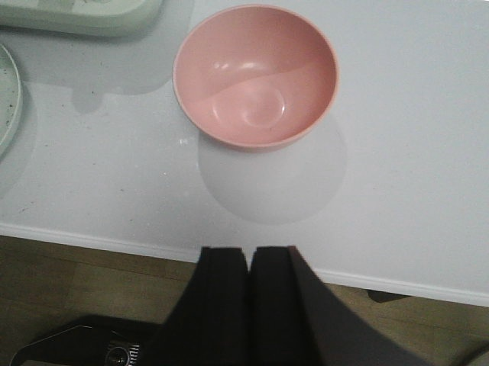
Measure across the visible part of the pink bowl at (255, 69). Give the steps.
Physical size: about 13.5 cm
Edges: (173, 77), (337, 77)
Apparent size = 337 - 173 = 164 px
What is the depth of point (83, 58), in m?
0.379
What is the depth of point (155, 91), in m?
0.369
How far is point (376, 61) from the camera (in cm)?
37.9
